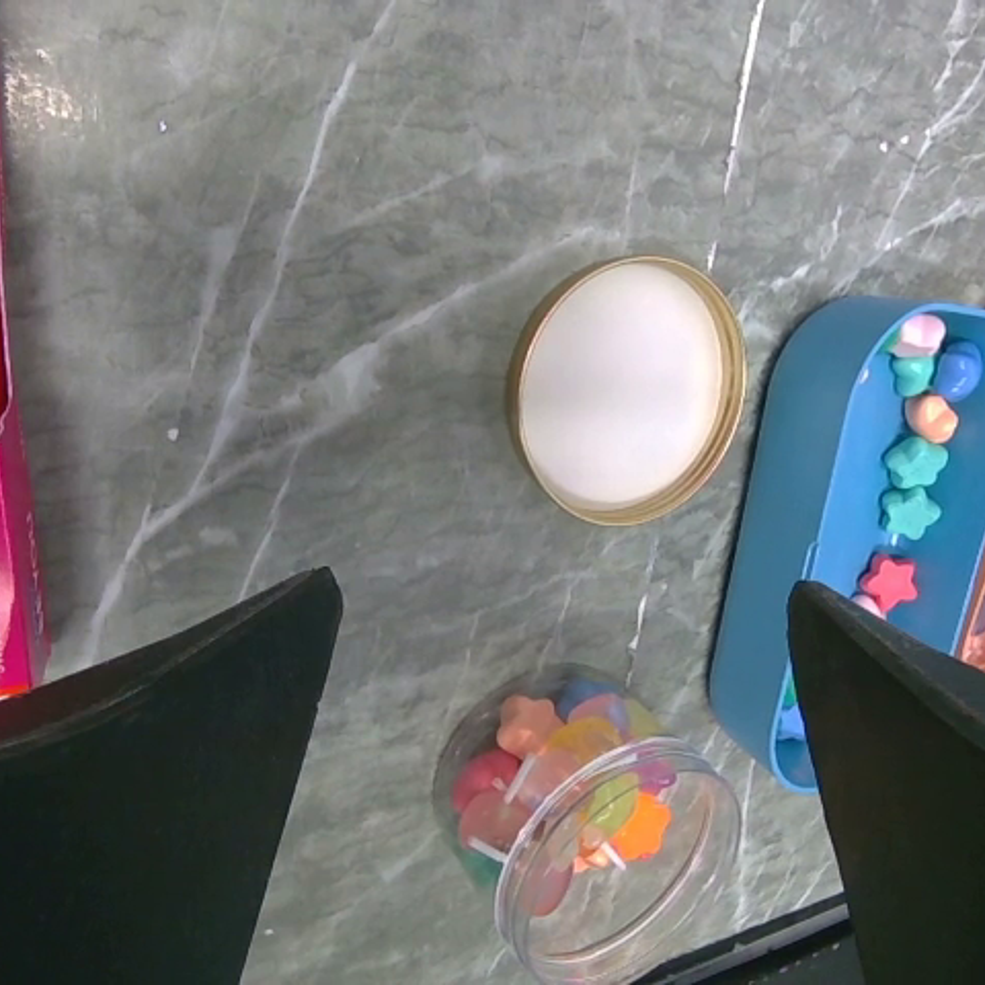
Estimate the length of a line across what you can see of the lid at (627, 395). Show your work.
Actual size ≈ 8.6 cm
Endpoints: (627, 259), (627, 524)
Apparent size = 524 − 259 = 265 px
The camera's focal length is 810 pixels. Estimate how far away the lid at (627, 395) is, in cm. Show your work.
Distance = focal length × actual size ÷ apparent size = 810 × 8.6 ÷ 265 = 26.3 cm
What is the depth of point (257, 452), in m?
0.207
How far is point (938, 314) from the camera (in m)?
0.292
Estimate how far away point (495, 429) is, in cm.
24.1
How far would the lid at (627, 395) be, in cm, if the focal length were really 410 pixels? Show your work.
Distance = focal length × actual size ÷ apparent size = 410 × 8.6 ÷ 265 = 13.3 cm
